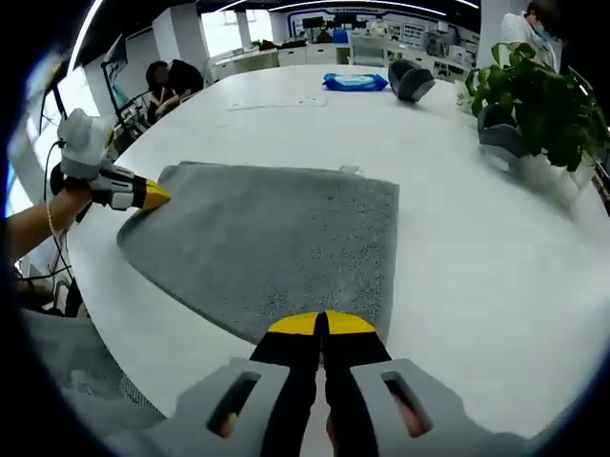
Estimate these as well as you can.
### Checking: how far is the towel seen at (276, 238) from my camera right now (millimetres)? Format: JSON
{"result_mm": 178}

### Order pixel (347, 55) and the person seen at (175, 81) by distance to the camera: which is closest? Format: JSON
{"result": "person seen at (175, 81)"}

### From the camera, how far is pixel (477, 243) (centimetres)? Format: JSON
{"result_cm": 16.9}

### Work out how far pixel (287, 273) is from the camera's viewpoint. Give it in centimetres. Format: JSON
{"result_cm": 15.9}

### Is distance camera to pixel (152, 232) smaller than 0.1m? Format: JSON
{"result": false}

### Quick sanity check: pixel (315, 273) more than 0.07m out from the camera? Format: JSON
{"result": true}

